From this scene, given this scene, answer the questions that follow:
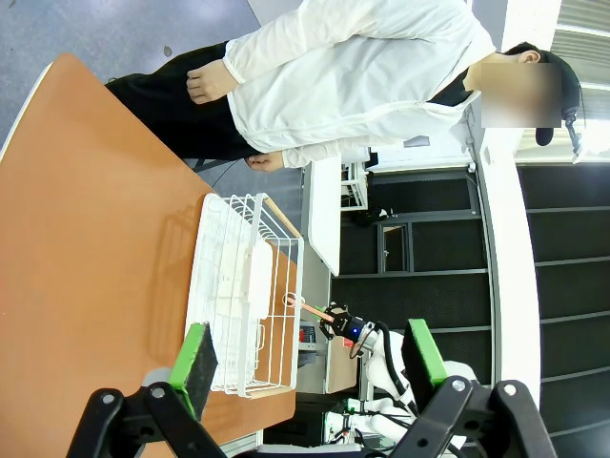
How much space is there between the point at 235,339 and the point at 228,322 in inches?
2.45

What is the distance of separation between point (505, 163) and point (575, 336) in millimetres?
2368

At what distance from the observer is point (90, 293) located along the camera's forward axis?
1.384ft

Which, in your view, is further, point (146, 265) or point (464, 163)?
point (464, 163)

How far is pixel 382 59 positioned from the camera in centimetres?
67.2

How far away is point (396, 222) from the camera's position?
14.127 ft

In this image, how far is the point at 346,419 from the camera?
6.966ft

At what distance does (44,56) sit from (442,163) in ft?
14.259

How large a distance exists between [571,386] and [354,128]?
4.185 m

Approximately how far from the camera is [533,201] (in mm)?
3683

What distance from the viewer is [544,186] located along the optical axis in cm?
368.7

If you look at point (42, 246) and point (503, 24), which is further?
point (503, 24)

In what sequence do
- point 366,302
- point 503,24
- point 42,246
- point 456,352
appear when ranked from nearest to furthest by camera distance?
1. point 42,246
2. point 503,24
3. point 456,352
4. point 366,302

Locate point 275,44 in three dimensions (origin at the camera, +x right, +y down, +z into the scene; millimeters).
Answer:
(-58, -382, 624)

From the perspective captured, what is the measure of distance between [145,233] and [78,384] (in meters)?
0.276

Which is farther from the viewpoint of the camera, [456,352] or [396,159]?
[396,159]

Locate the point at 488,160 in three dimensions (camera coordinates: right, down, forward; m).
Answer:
(2.393, -0.955, 4.002)

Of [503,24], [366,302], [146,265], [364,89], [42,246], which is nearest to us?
[42,246]

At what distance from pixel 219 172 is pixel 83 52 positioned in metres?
1.093

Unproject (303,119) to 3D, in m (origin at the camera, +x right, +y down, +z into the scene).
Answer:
(-0.003, -0.261, 0.760)

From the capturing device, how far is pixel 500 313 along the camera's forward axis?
11.256 feet

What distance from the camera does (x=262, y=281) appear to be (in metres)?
0.701

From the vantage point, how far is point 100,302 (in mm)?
439
